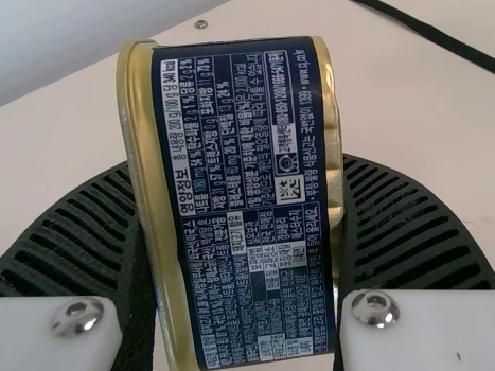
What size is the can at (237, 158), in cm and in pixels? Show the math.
Actual span ≈ 8.0 cm
Edge pixels: (216, 42), (274, 359)
Apparent span = √((274 - 216)² + (359 - 42)²) = 322 px
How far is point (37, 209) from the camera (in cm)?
30.5
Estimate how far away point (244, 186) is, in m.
0.095
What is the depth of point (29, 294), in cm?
7.9
